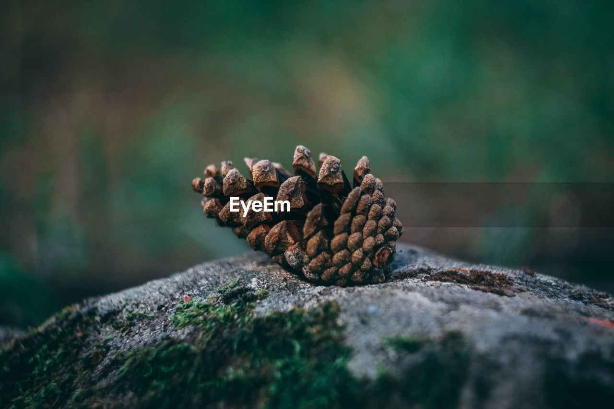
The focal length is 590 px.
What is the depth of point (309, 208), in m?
0.188
